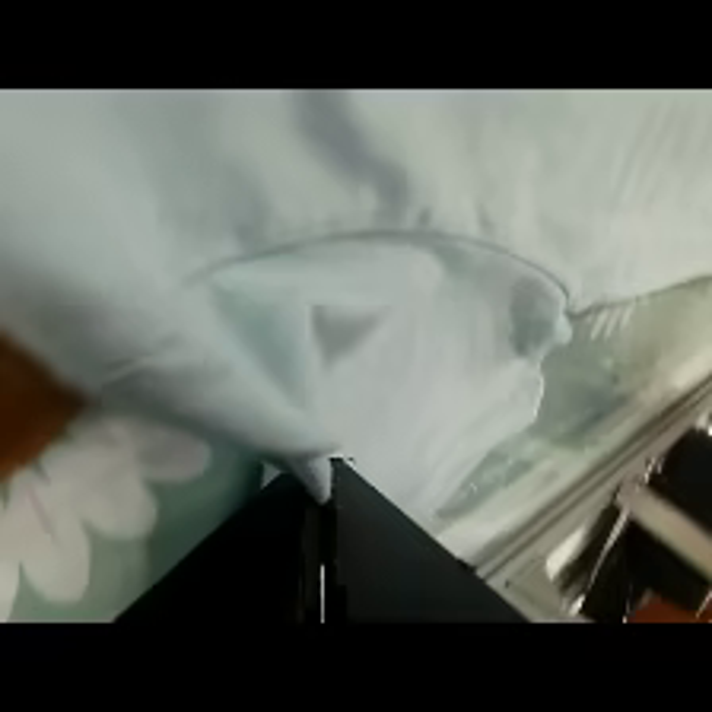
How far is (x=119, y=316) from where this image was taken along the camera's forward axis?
0.472ft

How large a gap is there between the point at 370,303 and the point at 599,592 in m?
0.456

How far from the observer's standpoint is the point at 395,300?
21.6 centimetres

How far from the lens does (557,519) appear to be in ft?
1.554

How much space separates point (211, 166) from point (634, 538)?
51.8 cm

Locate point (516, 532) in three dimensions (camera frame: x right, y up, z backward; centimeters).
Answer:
(10.2, -9.1, -42.2)

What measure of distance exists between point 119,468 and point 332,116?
0.288 feet

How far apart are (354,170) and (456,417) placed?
5.31 inches

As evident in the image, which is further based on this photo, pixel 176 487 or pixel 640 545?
pixel 640 545

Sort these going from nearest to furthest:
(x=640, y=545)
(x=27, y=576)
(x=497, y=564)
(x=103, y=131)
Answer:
1. (x=103, y=131)
2. (x=27, y=576)
3. (x=497, y=564)
4. (x=640, y=545)

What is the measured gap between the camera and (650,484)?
1.864 ft

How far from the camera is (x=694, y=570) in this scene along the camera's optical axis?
530 mm

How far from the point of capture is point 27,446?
0.142 meters

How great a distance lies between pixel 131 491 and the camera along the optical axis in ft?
0.557

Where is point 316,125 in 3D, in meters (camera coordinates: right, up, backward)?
(-0.003, 0.051, -0.159)

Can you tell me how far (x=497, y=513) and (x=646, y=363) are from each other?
0.156 m

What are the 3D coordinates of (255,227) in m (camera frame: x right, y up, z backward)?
(-0.016, 0.030, -0.160)

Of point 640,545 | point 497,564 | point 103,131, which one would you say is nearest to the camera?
point 103,131

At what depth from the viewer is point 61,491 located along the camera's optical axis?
0.505 ft

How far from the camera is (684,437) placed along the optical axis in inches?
23.55

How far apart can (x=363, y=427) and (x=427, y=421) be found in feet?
0.131

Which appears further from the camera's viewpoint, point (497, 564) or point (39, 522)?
point (497, 564)

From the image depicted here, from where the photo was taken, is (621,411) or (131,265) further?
(621,411)
